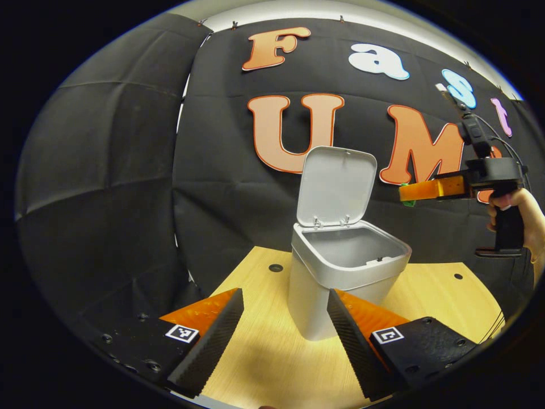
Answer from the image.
[request] How far away from the viewer does the point at 302,231 sit? Answer in a sentence.
[reply] The point at 302,231 sits about 42.0 cm away.
[request] Quick one: the point at 130,224 nearer the lens than the point at 174,257? (Y/N)
[reply] Y.
[request] Along the viewing direction, how far away is the point at 418,274? Answer in a sentence.
[reply] The camera is 54.6 cm from the point at 418,274.
[request] how far away is the point at 315,128 from the camera in this shot
Tell me briefly.
[reply] About 54.3 cm.
